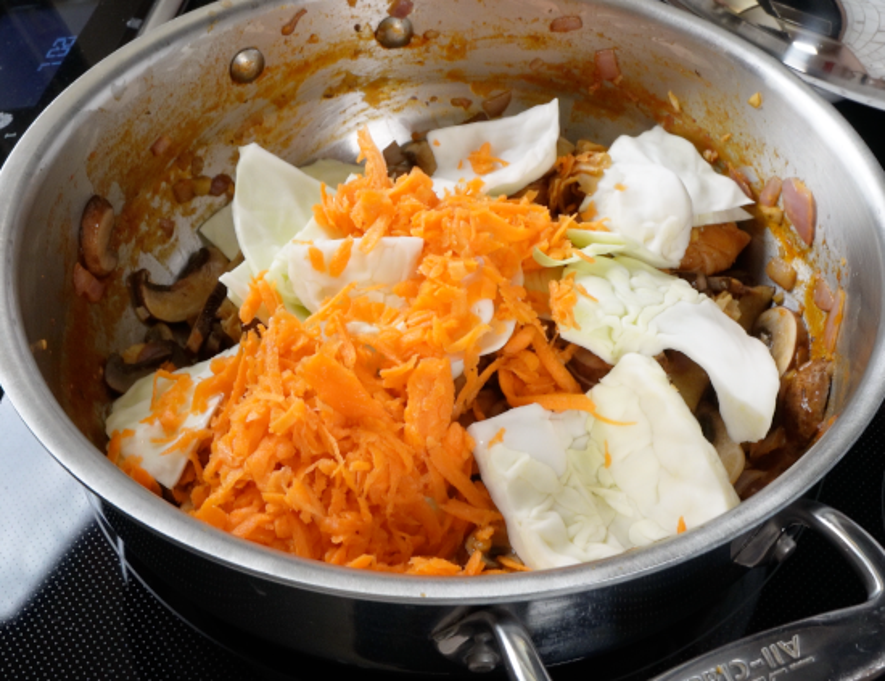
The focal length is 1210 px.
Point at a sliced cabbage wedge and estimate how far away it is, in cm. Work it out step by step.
Position in the image: (594, 487)
Edges: (491, 490), (713, 451)
Apparent size = √((713 - 491)² + (490 - 451)²) = 225 px
True size ≈ 6.5 cm
Depth = focal length · true size / apparent size = 1210 · 6.5 / 225 = 35.0 cm
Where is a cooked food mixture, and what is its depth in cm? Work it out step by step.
Position in the image: (467, 351)
Edges: (107, 377), (834, 326)
Apparent size = √((834 - 107)² + (377 - 326)²) = 729 px
True size ≈ 22.5 cm
Depth = focal length · true size / apparent size = 1210 · 22.5 / 729 = 37.3 cm
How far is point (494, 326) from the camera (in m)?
0.372
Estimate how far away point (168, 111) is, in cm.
40.9
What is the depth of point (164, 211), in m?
0.429
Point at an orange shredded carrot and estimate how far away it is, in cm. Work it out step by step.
Position in the image: (383, 390)
Edges: (248, 540), (528, 202)
Apparent size = √((528 - 248)² + (540 - 202)²) = 439 px
True size ≈ 12.8 cm
Depth = focal length · true size / apparent size = 1210 · 12.8 / 439 = 35.3 cm
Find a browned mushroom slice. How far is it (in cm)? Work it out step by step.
Position in the image: (182, 288)
Edges: (137, 309), (226, 264)
Apparent size = √((226 - 137)² + (309 - 264)²) = 100 px
True size ≈ 3.5 cm
Depth = focal length · true size / apparent size = 1210 · 3.5 / 100 = 42.4 cm
